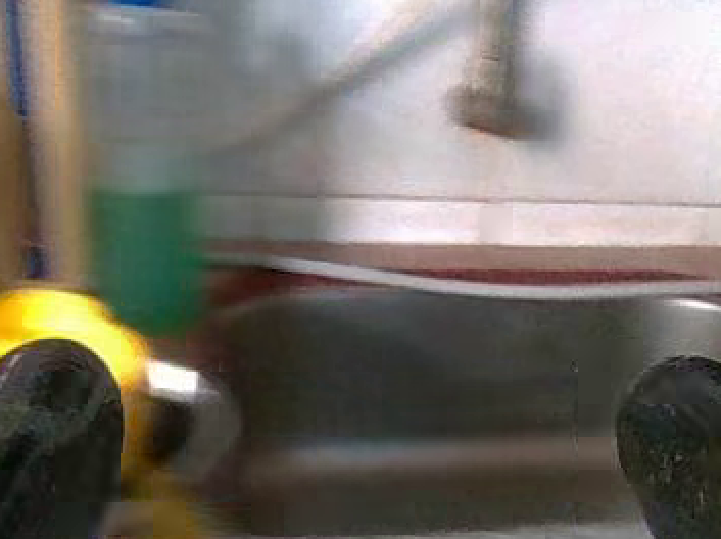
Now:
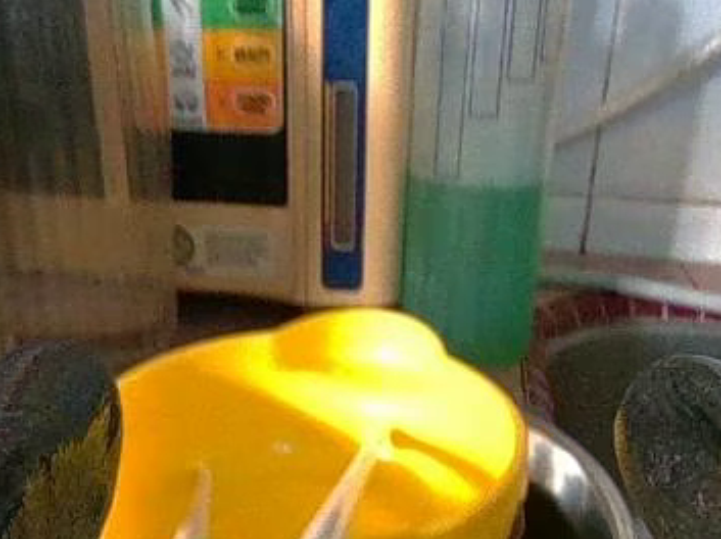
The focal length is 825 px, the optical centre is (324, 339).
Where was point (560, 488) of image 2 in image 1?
[190, 405]
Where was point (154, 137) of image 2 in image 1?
out of view
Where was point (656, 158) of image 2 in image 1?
[304, 162]
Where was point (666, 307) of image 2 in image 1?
[315, 280]
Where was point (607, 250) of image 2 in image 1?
[275, 237]
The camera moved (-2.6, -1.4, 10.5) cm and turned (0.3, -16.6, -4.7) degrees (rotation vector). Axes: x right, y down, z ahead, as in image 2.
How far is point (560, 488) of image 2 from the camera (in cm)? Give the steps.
Match in image 1: (190, 405)
Lens distortion: small
With the camera's turn undone = (190, 405) rotated by (-0.3, 16.6, 4.7) degrees = (425, 408)
Disparity in x = 425 − 560 = -135 px
Pixels from centre = 425 − 324 = 101 px
Depth = (focal length × move right − pixels from centre × move ahead) / disparity = (825 × (-2.6) − 101 × 10.5) / (-135) = (-2145 − 1060.5) / (-135) = -3205.5 / (-135) = 23.7 cm
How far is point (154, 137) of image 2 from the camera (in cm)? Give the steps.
Match in image 1: out of view, so can't triangulate
Estimated depth ≈ 33.2 cm
